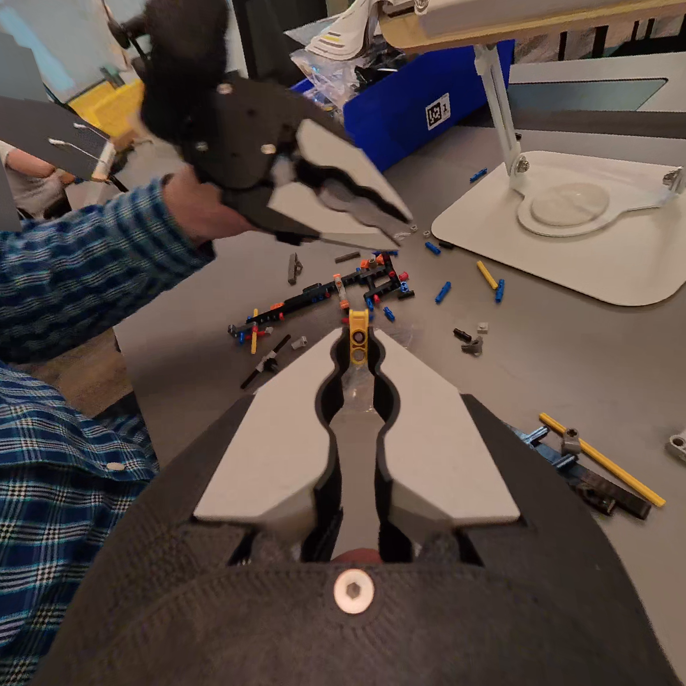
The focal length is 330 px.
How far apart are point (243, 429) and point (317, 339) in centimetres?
25.6

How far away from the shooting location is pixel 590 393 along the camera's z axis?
0.208 m

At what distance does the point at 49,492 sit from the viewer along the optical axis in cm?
20.3

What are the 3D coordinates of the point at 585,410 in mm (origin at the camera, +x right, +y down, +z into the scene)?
(157, 43, 203)

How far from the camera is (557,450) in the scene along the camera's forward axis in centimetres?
19.5

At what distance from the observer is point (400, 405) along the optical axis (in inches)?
3.52

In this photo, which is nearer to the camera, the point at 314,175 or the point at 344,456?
the point at 344,456

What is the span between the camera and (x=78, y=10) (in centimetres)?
364.3

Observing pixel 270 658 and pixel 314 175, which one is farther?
pixel 314 175

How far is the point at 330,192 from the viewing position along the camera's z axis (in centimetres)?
29.8

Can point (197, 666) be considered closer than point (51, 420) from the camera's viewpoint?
Yes

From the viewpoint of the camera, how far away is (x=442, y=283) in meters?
0.319

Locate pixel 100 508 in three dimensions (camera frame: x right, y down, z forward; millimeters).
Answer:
(-163, 112, 226)

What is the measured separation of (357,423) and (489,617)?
217mm

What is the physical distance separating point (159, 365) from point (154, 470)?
147 mm

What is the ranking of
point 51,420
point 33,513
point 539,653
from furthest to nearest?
point 51,420 → point 33,513 → point 539,653

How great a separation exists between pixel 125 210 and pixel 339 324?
20.5 centimetres

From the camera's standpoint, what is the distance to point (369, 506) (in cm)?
21.7

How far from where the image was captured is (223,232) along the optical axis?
11.93 inches

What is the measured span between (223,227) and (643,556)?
1.166ft

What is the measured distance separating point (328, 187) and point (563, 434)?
10.07 inches

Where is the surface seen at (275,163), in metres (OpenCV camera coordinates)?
(-0.047, -0.127, 0.246)

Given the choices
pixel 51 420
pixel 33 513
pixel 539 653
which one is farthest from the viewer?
pixel 51 420
